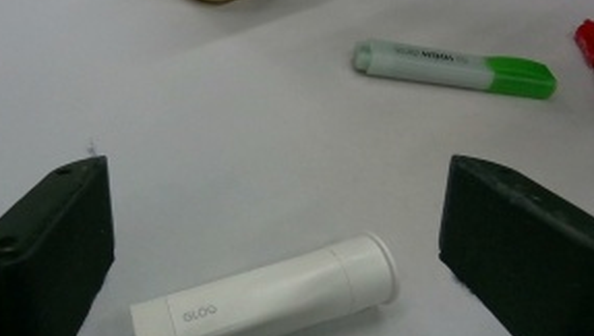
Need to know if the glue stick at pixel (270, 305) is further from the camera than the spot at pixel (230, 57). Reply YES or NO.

NO.

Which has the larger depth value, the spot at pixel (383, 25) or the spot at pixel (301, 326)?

The spot at pixel (383, 25).

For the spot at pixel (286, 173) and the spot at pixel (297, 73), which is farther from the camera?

The spot at pixel (297, 73).

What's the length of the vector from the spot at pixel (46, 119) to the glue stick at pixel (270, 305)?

14.4 cm.

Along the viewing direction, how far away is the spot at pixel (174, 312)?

13.4 cm.

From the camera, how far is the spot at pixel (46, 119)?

20.2 cm.

